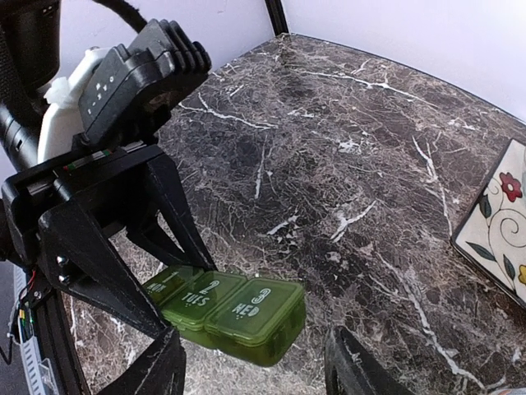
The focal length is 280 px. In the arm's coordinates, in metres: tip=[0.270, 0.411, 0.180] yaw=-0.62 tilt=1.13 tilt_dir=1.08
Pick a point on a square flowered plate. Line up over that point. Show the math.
Square flowered plate: at (490, 236)
Going straight down, the gripper lands at: (256, 341)
Offset right in the picture ≈ 0.211 m
Offset up in the picture ≈ 0.088 m
Picture right, in the arm's axes = (cos(yaw), sin(yaw)) = (cos(-0.62), sin(-0.62)) = (0.814, -0.581)
Picture up, in the arm's axes = (-sin(yaw), cos(yaw)) = (0.581, 0.814)
Move = offset right × picture right + offset up × picture up = 0.211 × (0.814, -0.581) + 0.088 × (0.581, 0.814) = (0.223, -0.051) m
Goal = tip + move = (0.270, 0.411) + (0.223, -0.051) = (0.493, 0.360) m
Distance to move = √(0.223² + (-0.051)²) = 0.229 m
Lined up before the move (within 0.02 m)? 0.229 ≥ 0.02, so no
